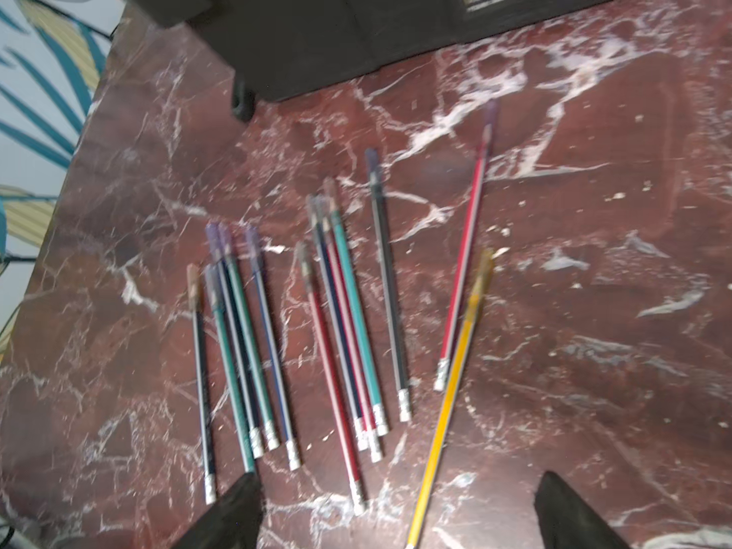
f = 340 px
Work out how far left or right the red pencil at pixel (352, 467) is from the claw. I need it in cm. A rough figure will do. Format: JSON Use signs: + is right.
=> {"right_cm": -3}
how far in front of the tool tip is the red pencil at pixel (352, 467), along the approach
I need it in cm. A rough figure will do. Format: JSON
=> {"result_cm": 10}
